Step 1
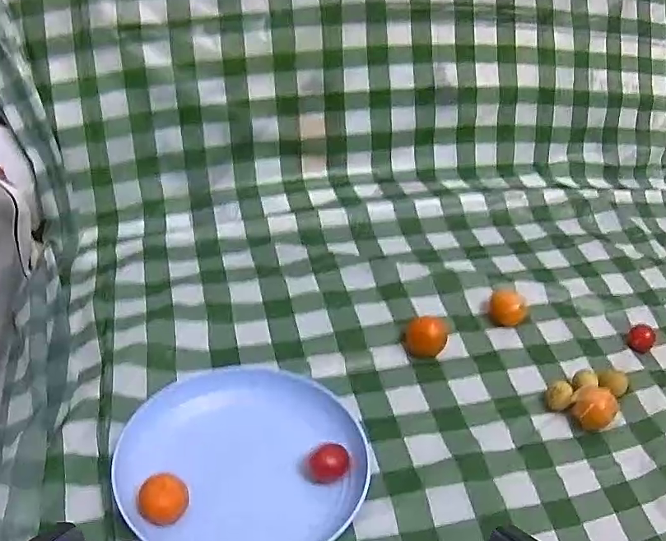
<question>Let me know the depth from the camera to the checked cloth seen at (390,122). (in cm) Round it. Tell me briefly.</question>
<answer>Looks like 79 cm.</answer>
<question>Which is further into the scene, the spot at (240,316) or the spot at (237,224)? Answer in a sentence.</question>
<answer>The spot at (237,224) is more distant.</answer>
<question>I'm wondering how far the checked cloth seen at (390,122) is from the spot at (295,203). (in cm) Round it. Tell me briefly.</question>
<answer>Looks like 17 cm.</answer>
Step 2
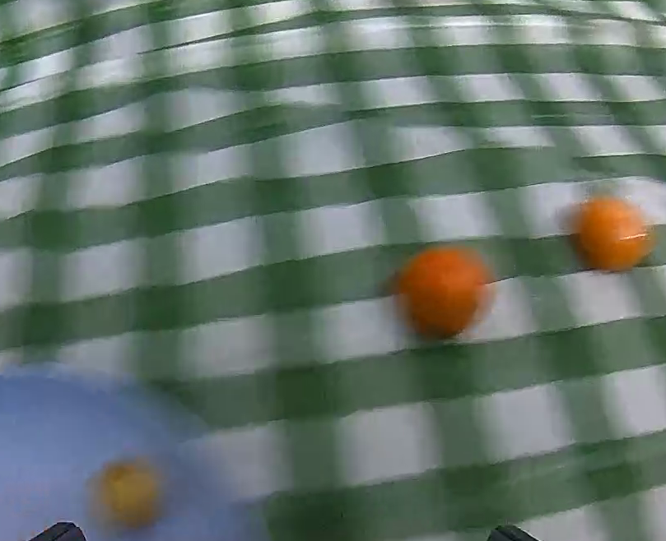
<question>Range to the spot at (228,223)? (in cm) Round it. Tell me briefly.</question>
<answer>Looks like 31 cm.</answer>
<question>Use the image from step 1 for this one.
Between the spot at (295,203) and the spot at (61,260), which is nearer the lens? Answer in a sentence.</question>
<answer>The spot at (61,260) is closer to the camera.</answer>
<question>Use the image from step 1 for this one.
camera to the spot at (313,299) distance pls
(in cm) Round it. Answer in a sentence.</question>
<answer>It's about 62 cm away.</answer>
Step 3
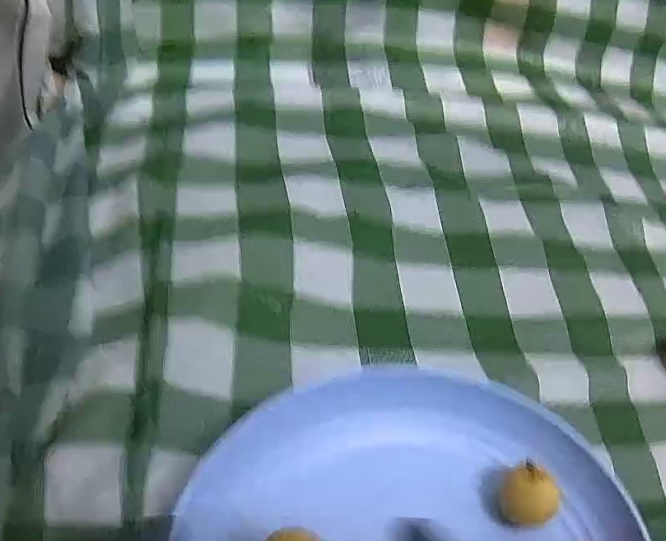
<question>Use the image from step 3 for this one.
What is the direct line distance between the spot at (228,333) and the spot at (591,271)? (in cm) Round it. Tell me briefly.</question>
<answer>Around 22 cm.</answer>
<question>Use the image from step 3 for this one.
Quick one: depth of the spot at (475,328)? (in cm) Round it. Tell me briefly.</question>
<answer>Depth: 31 cm.</answer>
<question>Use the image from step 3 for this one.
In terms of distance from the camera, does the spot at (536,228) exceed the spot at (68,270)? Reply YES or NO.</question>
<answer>YES</answer>
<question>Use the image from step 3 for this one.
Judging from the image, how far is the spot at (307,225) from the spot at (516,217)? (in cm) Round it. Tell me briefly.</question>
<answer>Best guess: 14 cm.</answer>
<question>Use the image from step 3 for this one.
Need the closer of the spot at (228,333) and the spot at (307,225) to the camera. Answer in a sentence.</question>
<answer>The spot at (228,333) is in front.</answer>
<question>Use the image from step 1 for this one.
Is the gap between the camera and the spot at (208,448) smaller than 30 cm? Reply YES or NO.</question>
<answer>NO</answer>
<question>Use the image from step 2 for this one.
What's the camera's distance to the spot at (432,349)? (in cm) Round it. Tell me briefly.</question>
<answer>26 cm, roughly.</answer>
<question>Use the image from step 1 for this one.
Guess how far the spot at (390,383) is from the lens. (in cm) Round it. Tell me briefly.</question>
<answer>Approximately 54 cm.</answer>
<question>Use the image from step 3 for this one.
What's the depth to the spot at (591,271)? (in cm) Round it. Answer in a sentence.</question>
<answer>Its depth is about 35 cm.</answer>
